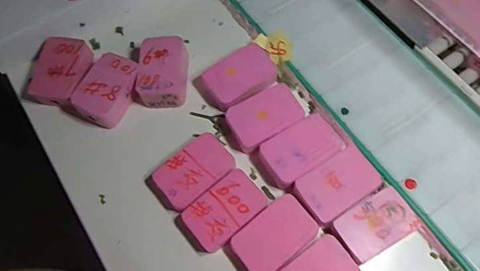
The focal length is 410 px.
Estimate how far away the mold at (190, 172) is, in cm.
39.1
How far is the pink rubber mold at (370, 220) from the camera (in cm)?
35.9
